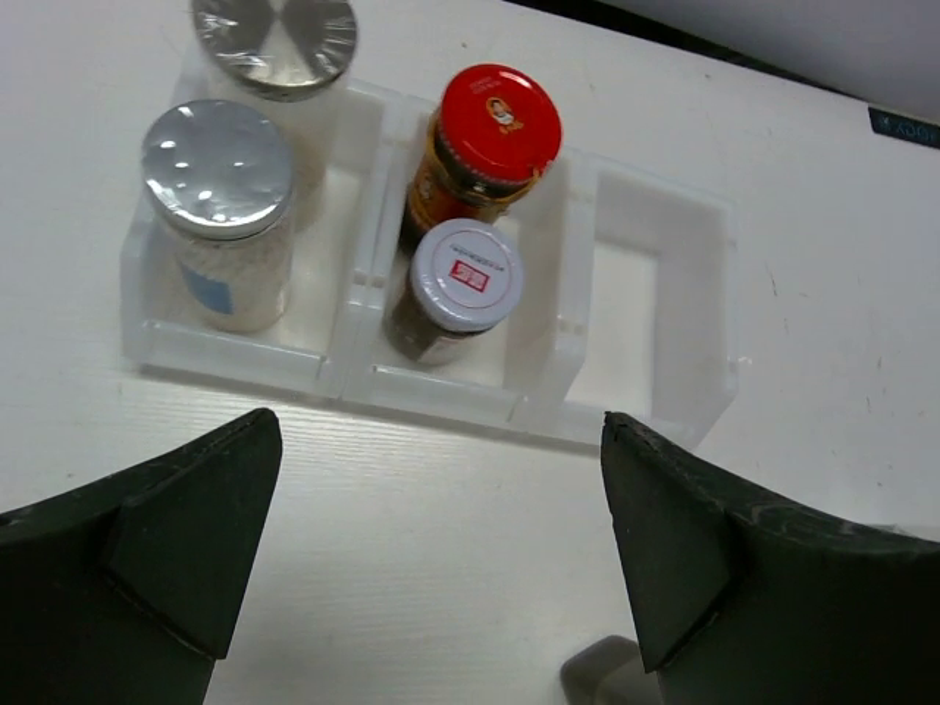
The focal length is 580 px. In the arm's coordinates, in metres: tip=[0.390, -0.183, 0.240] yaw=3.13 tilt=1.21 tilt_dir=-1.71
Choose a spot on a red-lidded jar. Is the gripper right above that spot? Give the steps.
Red-lidded jar: at (494, 131)
Going straight down, the gripper lands at: (331, 487)
Error right in the picture ≈ 0.049 m
Error up in the picture ≈ 0.162 m
Picture right, in the arm's axes = (cos(yaw), sin(yaw)) = (cos(3.13), sin(3.13)) = (-1.000, 0.012)
Picture up, in the arm's axes = (-sin(yaw), cos(yaw)) = (-0.012, -1.000)
Move = error right × picture right + error up × picture up = 0.049 × (-1.000, 0.012) + 0.162 × (-0.012, -1.000) = (-0.051, -0.161) m
New position = tip + move = (0.390, -0.183) + (-0.051, -0.161) = (0.339, -0.344) m
Length of the move = √((-0.051)² + (-0.161)²) = 0.169 m
Lined up (within 0.02 m)? 0.169 ≥ 0.02, so no
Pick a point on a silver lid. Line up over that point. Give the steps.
Silver lid: at (216, 162)
Going straight down, the gripper lands at: (331, 487)
Error right in the picture ≈ -0.071 m
Error up in the picture ≈ 0.110 m
Picture right, in the arm's axes = (cos(yaw), sin(yaw)) = (cos(3.13), sin(3.13)) = (-1.000, 0.012)
Picture up, in the arm's axes = (-sin(yaw), cos(yaw)) = (-0.012, -1.000)
Move = error right × picture right + error up × picture up = -0.071 × (-1.000, 0.012) + 0.110 × (-0.012, -1.000) = (0.070, -0.111) m
New position = tip + move = (0.390, -0.183) + (0.070, -0.111) = (0.460, -0.294) m
Length of the move = √(0.070² + (-0.111)²) = 0.131 m
Already lined up (within 0.02 m)? 0.131 ≥ 0.02, so no
